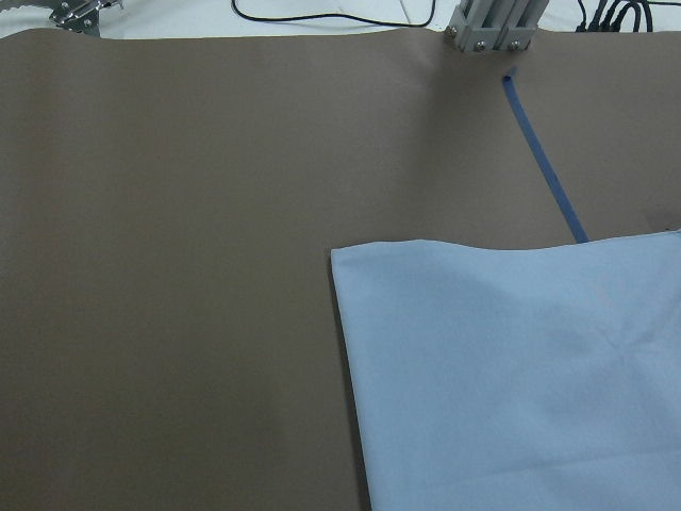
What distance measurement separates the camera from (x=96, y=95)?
344mm

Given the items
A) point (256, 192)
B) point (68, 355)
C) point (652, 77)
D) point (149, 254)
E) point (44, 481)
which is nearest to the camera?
point (44, 481)

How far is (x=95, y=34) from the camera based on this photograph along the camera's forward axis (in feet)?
1.630

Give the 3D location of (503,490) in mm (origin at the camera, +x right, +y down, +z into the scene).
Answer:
(84, 120, 255)

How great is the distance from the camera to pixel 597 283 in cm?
32.6

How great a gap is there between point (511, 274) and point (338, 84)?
7.63 inches

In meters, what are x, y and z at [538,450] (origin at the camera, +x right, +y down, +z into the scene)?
(0.107, 0.104, 0.268)

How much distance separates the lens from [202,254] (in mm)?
298

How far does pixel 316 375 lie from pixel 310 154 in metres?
0.156

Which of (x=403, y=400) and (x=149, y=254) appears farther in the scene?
(x=149, y=254)

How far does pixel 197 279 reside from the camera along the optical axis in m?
0.290

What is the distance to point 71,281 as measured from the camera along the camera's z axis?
0.912ft

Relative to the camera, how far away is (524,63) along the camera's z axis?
16.84 inches

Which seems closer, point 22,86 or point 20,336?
point 20,336

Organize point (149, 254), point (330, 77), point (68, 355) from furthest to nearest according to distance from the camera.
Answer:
point (330, 77), point (149, 254), point (68, 355)

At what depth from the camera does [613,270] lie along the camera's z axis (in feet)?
1.092

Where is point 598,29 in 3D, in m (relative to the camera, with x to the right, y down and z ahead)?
(0.299, -0.266, 0.572)

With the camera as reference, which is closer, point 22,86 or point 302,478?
point 302,478

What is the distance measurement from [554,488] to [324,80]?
12.33 inches

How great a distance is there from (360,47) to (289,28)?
204 mm

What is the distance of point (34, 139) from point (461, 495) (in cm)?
33.3

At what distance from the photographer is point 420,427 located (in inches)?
10.40

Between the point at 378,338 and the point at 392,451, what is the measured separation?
0.203 feet
